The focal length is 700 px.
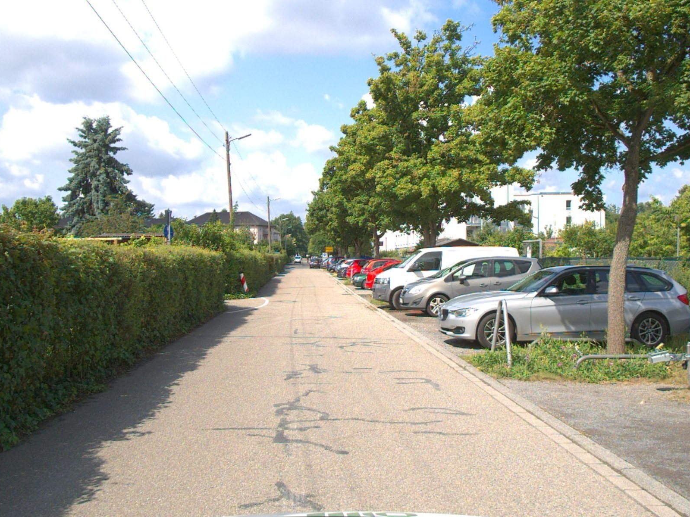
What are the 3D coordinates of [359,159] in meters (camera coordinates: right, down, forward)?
(0.50, -3.17, 23.45)

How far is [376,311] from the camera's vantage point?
21196mm

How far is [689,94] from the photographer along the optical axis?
8408 millimetres

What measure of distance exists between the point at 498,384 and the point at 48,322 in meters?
5.28

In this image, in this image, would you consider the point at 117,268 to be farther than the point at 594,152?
No

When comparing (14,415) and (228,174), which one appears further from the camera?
(228,174)

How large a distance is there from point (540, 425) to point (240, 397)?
3228mm

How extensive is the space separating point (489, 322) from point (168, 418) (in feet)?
22.9

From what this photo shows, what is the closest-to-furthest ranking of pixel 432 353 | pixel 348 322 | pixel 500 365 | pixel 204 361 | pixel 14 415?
pixel 14 415 → pixel 500 365 → pixel 204 361 → pixel 432 353 → pixel 348 322

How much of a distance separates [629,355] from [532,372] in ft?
4.25

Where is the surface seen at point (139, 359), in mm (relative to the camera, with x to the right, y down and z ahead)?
(-3104, 1453, 10466)

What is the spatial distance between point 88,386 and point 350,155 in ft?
56.1

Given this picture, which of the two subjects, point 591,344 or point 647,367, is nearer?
point 647,367

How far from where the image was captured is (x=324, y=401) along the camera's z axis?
7.65 meters

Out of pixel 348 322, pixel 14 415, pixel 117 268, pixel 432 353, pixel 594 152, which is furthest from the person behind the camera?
pixel 348 322

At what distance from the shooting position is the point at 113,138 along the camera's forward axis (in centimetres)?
5721

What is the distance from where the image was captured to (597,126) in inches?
463

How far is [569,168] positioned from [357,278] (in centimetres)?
2414

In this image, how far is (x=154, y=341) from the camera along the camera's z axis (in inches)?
464

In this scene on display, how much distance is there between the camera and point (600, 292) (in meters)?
12.4

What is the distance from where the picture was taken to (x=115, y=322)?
8.97m

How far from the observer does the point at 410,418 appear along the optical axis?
685 cm

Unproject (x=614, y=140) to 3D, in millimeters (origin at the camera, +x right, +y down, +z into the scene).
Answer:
(4756, -1991, 12416)
